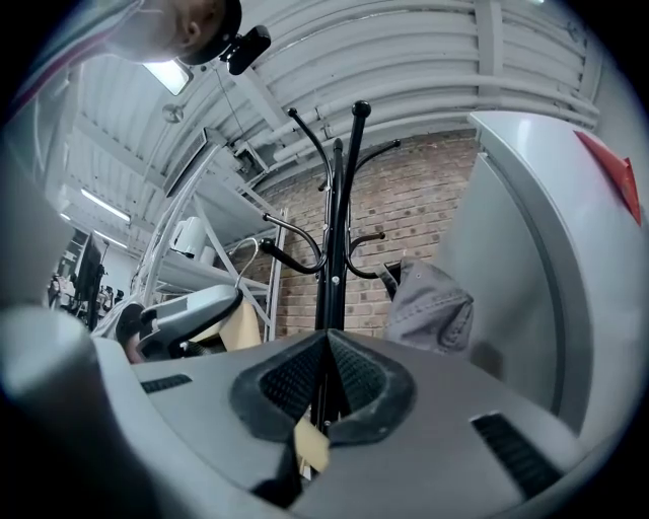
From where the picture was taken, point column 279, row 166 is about 125.5 cm away.
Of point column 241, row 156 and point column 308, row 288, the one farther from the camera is point column 241, row 156.
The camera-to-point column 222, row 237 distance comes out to 119.4 cm.
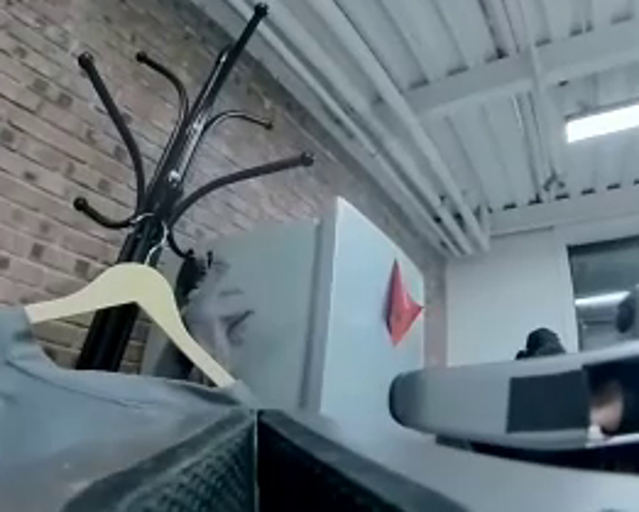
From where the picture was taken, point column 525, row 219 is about 338.0 cm away.
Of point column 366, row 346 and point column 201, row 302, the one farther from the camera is point column 366, row 346.
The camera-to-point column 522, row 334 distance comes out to 323.1 cm.
